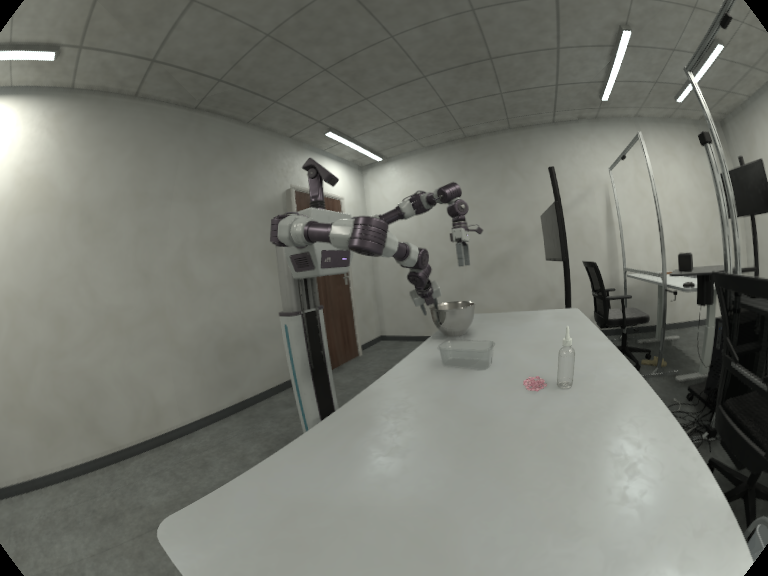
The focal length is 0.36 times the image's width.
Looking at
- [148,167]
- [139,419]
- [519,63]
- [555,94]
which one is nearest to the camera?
[139,419]

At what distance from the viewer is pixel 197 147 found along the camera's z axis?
1.776 meters

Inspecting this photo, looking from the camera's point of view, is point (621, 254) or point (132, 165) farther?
point (621, 254)

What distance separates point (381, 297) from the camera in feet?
13.431

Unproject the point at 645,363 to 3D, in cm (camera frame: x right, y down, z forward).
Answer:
(232.2, 67.0, 162.4)

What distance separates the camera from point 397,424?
49.6 centimetres

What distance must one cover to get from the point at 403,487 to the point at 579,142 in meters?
3.796

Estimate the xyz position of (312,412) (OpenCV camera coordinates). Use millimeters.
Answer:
(-323, 563, 1143)

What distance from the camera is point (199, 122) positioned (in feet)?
5.752

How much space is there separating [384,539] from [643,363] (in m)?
2.739

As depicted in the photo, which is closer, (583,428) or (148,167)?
(583,428)

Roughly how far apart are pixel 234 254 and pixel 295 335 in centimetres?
147.2

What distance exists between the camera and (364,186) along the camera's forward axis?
4025mm

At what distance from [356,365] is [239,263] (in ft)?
5.653

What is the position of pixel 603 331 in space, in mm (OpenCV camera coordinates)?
(2653, 526, 2601)

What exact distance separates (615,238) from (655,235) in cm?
59.4

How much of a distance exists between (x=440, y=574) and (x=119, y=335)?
212.3 centimetres

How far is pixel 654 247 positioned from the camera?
85.19 inches

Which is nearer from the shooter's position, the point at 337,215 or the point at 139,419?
the point at 337,215

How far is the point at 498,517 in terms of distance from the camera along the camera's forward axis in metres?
0.229

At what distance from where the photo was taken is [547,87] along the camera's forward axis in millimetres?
1894

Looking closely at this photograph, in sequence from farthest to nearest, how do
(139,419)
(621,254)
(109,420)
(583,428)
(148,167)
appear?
(621,254)
(148,167)
(139,419)
(109,420)
(583,428)

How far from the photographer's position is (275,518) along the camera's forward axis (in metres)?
0.254
